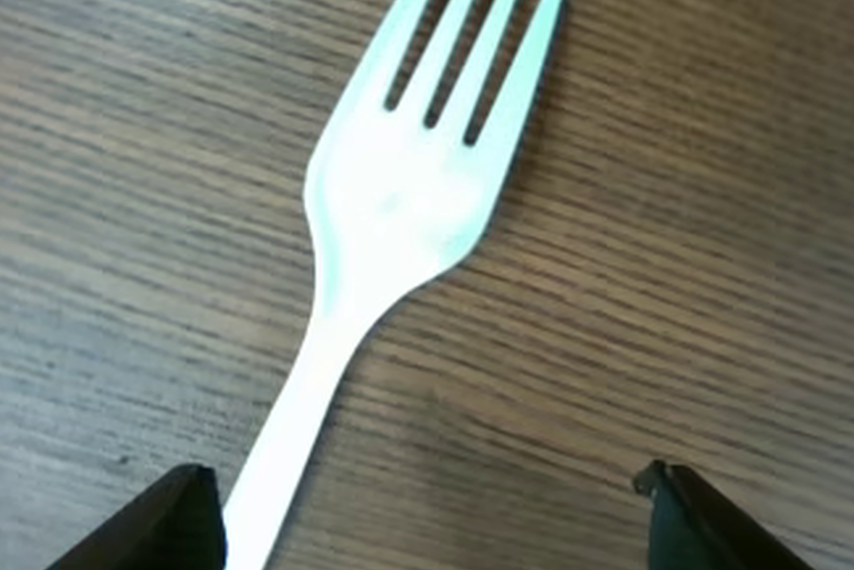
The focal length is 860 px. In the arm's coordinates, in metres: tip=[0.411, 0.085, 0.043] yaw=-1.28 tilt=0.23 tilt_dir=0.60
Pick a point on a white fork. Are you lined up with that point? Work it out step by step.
White fork: pixel (400, 185)
Going straight down, the gripper lands at: (457, 327)
Offset right in the image ≈ -0.010 m
Offset up in the image ≈ 0.026 m
Image right, in the arm's axes = (cos(yaw), sin(yaw)) = (cos(-1.28), sin(-1.28)) = (0.287, -0.958)
Image up, in the arm's axes = (-sin(yaw), cos(yaw)) = (0.958, 0.287)
Move = offset right × image right + offset up × image up = -0.010 × (0.287, -0.958) + 0.026 × (0.958, 0.287) = (0.022, 0.017) m
Goal = tip + move = (0.411, 0.085) + (0.022, 0.017) = (0.433, 0.102) m
Distance to move = √(0.022² + 0.017²) = 0.028 m
Lined up (within 0.02 m)? 0.028 ≥ 0.02, so no
